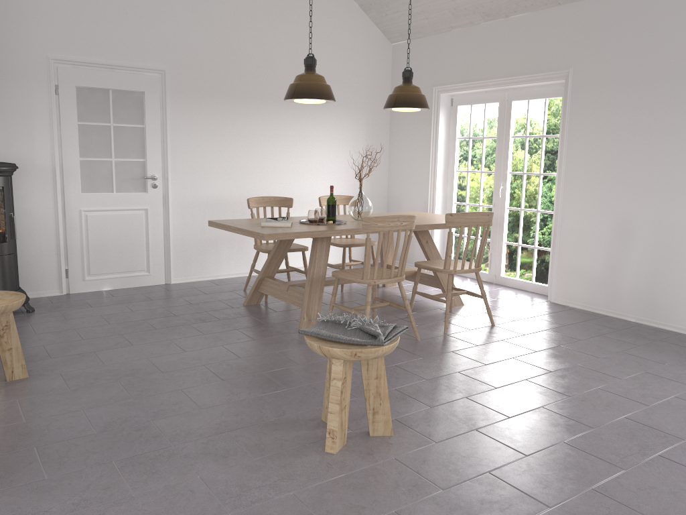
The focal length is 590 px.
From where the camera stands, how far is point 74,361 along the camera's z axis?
12.0ft

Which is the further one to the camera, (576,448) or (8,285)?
(8,285)

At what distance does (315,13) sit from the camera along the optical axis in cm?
645

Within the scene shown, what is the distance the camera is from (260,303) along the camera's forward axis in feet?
17.1

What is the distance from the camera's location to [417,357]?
3877 millimetres

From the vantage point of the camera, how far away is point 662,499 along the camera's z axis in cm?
228

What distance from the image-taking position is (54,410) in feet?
9.68

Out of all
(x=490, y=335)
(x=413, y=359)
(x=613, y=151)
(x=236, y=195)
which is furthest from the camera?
(x=236, y=195)

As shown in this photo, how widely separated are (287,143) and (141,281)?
2.12 metres

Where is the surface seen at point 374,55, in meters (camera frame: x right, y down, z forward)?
(0.37, -2.37, 6.97)

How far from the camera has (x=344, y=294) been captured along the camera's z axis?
18.5ft

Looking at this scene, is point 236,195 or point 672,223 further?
point 236,195

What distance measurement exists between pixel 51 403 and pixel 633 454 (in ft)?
9.21

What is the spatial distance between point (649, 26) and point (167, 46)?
4.16m

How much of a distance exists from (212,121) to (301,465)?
4296mm

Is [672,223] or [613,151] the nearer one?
[672,223]

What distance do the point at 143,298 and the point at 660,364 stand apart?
4120mm

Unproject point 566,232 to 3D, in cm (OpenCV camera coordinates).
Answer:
(201, -23, 534)

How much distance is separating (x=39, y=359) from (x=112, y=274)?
2.04 m

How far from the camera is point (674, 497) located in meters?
2.29

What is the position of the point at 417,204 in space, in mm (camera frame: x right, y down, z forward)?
(866, -615, 6950)

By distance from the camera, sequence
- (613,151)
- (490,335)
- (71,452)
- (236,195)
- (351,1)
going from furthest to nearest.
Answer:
(351,1)
(236,195)
(613,151)
(490,335)
(71,452)

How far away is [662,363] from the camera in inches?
152
